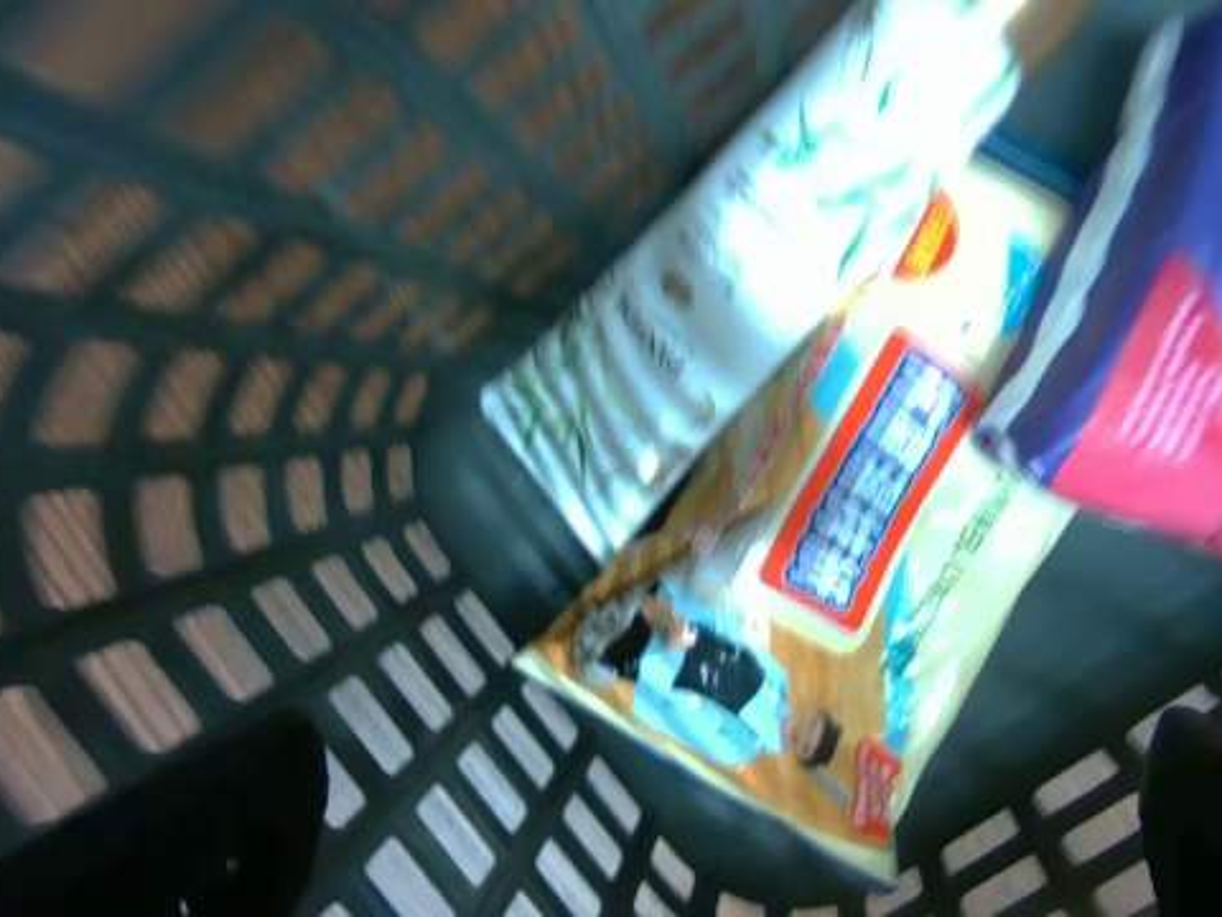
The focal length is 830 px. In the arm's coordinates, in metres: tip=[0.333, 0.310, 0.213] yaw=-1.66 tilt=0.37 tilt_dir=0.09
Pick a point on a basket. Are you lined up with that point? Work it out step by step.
Basket: pixel (266, 205)
Going straight down, the gripper lands at: (751, 530)
Offset right in the picture ~ -0.090 m
Offset up in the picture ~ 0.075 m
Picture right, in the arm's axes = (cos(yaw), sin(yaw)) = (cos(-1.66), sin(-1.66)) = (-0.089, -0.996)
Picture up, in the arm's axes = (-sin(yaw), cos(yaw)) = (0.996, -0.089)
Move = offset right * picture right + offset up * picture up = -0.090 * (-0.089, -0.996) + 0.075 * (0.996, -0.089) = (0.083, 0.083) m
Target = tip + move = (0.333, 0.310) + (0.083, 0.083) = (0.416, 0.393) m
Length of the move = sqrt(0.083**2 + 0.083**2) = 0.117 m
Lined up (within 0.02 m)? 0.117 >= 0.02, so no
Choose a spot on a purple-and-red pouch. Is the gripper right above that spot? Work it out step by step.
Purple-and-red pouch: pixel (1187, 411)
Going straight down, the gripper lands at: (751, 530)
Offset right in the picture ~ 0.111 m
Offset up in the picture ~ 0.037 m
Picture right, in the arm's axes = (cos(yaw), sin(yaw)) = (cos(-1.66), sin(-1.66)) = (-0.089, -0.996)
Picture up, in the arm's axes = (-sin(yaw), cos(yaw)) = (0.996, -0.089)
Move = offset right * picture right + offset up * picture up = 0.111 * (-0.089, -0.996) + 0.037 * (0.996, -0.089) = (0.027, -0.114) m
Target = tip + move = (0.333, 0.310) + (0.027, -0.114) = (0.360, 0.196) m
Length of the move = sqrt(0.027**2 + (-0.114)**2) = 0.117 m
Lined up (within 0.02 m)? 0.117 >= 0.02, so no
